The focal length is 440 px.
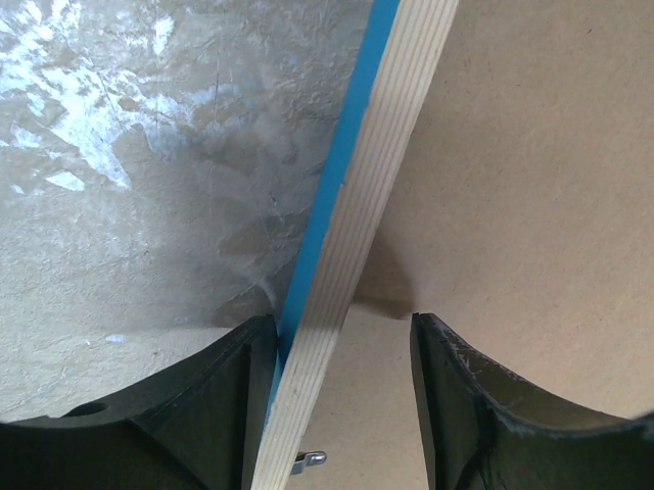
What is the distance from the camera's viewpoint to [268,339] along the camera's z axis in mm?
136

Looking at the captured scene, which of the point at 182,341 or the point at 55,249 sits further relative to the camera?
the point at 182,341

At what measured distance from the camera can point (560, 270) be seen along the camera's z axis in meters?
0.161

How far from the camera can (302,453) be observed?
176 millimetres

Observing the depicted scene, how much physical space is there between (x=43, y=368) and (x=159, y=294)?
0.144 ft

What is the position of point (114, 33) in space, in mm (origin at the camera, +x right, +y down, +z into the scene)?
(-50, -51, 109)

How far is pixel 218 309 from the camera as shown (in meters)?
0.149

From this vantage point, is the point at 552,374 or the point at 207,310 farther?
the point at 552,374

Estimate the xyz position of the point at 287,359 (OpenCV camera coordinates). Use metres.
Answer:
(-0.012, 0.037, 0.142)

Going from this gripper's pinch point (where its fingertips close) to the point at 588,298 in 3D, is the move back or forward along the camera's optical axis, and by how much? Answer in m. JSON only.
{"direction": "forward", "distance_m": 0.023}

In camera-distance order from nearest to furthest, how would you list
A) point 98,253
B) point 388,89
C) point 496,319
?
point 388,89 < point 98,253 < point 496,319

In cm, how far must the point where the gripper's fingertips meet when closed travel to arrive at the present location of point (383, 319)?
1.6

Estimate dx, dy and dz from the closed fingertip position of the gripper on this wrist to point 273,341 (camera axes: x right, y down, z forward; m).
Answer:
(-0.023, 0.005, -0.005)

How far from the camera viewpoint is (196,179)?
12.9cm

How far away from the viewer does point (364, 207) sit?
0.123 metres

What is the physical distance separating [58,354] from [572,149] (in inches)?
7.04

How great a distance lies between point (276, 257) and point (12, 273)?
0.073 metres

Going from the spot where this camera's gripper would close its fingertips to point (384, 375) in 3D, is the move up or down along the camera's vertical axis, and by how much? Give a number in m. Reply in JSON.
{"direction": "down", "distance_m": 0.024}

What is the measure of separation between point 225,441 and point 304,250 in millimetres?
63

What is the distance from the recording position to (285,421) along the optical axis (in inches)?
6.04

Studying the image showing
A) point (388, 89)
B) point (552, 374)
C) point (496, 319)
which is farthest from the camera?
point (552, 374)

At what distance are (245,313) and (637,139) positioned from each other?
14.8 cm

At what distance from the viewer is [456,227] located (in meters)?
0.144

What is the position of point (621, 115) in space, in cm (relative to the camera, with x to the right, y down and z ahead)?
(9.9, -4.3, 13.8)

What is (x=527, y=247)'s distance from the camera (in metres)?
0.153

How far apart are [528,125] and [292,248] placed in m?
0.085
